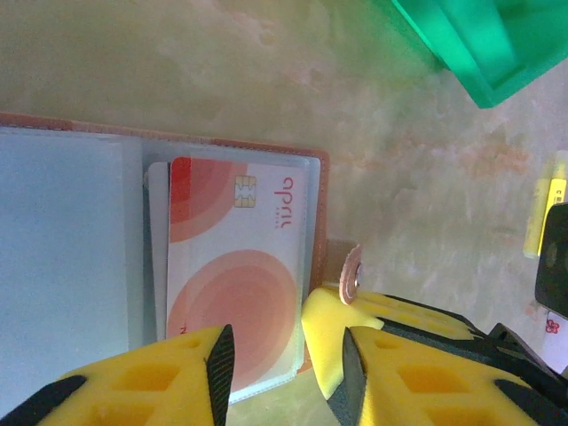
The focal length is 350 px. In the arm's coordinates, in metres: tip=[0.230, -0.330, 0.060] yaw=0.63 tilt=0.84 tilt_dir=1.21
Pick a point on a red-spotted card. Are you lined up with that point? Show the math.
Red-spotted card: pixel (232, 267)
Going straight down, the gripper lands at: (218, 289)
Gap right in the image ≈ 0.006 m
Gap up in the image ≈ 0.007 m
Image right, in the arm's axes = (cos(yaw), sin(yaw)) = (cos(0.63), sin(0.63)) = (0.808, 0.589)
Image up, in the arm's axes = (-sin(yaw), cos(yaw)) = (-0.589, 0.808)
Move = gap right × image right + gap up × image up = 0.006 × (0.808, 0.589) + 0.007 × (-0.589, 0.808) = (0.001, 0.009) m
Goal = tip + move = (0.230, -0.330) + (0.001, 0.009) = (0.231, -0.321) m
Distance to move = √(0.001² + 0.009²) = 0.009 m
Lined up (within 0.02 m)? 0.009 < 0.02, so yes
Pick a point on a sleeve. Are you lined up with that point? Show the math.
Sleeve: pixel (310, 257)
Going straight down, the gripper lands at: (218, 289)
Gap right in the image ≈ 0.047 m
Gap up in the image ≈ 0.004 m
Image right, in the arm's axes = (cos(yaw), sin(yaw)) = (cos(0.63), sin(0.63)) = (0.808, 0.589)
Image up, in the arm's axes = (-sin(yaw), cos(yaw)) = (-0.589, 0.808)
Move = gap right × image right + gap up × image up = 0.047 × (0.808, 0.589) + 0.004 × (-0.589, 0.808) = (0.036, 0.031) m
Goal = tip + move = (0.230, -0.330) + (0.036, 0.031) = (0.266, -0.299) m
Distance to move = √(0.036² + 0.031²) = 0.048 m
Lined up (within 0.02 m)? 0.048 ≥ 0.02, so no
